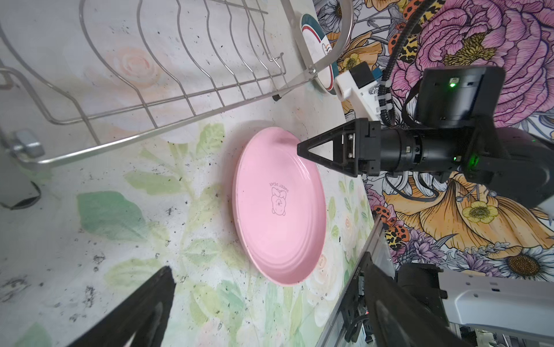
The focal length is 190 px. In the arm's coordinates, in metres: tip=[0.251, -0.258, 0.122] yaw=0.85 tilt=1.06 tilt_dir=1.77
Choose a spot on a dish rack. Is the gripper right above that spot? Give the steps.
Dish rack: at (260, 82)
Where the gripper would land: (173, 257)
Offset right in the picture ≈ 0.106 m
Offset up in the picture ≈ 0.240 m
Picture right, in the arm's axes = (cos(yaw), sin(yaw)) = (cos(0.85), sin(0.85)) = (0.660, 0.751)
Picture up, in the arm's axes = (-sin(yaw), cos(yaw)) = (-0.751, 0.660)
Move = offset right × picture right + offset up × picture up = 0.106 × (0.660, 0.751) + 0.240 × (-0.751, 0.660) = (-0.110, 0.238) m
Goal = tip + move = (0.251, -0.258) + (-0.110, 0.238) = (0.141, -0.020) m
Distance to move = √((-0.110)² + 0.238²) = 0.262 m
Lined up (within 0.02 m)? 0.262 ≥ 0.02, so no
